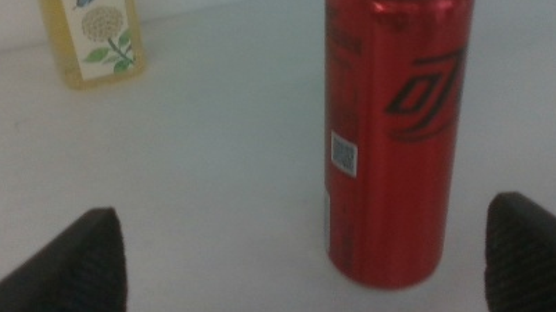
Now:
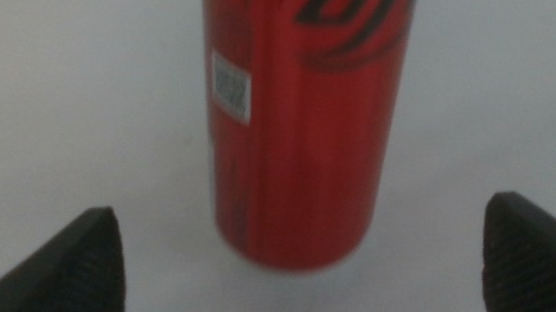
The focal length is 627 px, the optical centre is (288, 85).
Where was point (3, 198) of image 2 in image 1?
[180, 239]
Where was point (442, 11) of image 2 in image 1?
[497, 109]
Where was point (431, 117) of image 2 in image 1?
[487, 188]
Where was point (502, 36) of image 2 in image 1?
[546, 128]
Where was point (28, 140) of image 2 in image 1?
[191, 202]
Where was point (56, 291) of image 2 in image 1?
on the gripper
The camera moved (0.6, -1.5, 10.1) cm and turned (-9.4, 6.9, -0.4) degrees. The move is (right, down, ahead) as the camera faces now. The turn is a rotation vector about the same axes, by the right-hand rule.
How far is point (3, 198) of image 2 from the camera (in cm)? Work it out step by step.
Same point in image 1: (180, 239)
Lens distortion: small
With the camera's turn undone = (180, 239) rotated by (9.4, -6.9, 0.4) degrees = (103, 135)
Shift in x = 103 - 3 = 100 px
Pixels from centre = 103 - 288 = -185 px
Depth = (focal length · move right - pixels from centre · move ahead) / shift = (627 · 0.6 - (-185) · 10.1) / 100 = (376.2 - (-1868.5)) / 100 = 2244.7 / 100 = 22.4 cm
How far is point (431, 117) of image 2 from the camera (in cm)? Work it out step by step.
Same point in image 1: (487, 188)
Lens distortion: small
With the camera's turn undone = (487, 188) rotated by (9.4, -6.9, 0.4) degrees = (404, 84)
Shift in y = 84 - 117 = -33 px
Pixels from centre = 84 - 85 = -1 px
Depth = (focal length · move down - pixels from centre · move ahead) / shift = (627 · (-1.5) - (-1) · 10.1) / (-33) = (-940.5 - (-10.1)) / (-33) = -930.4 / (-33) = 28.2 cm
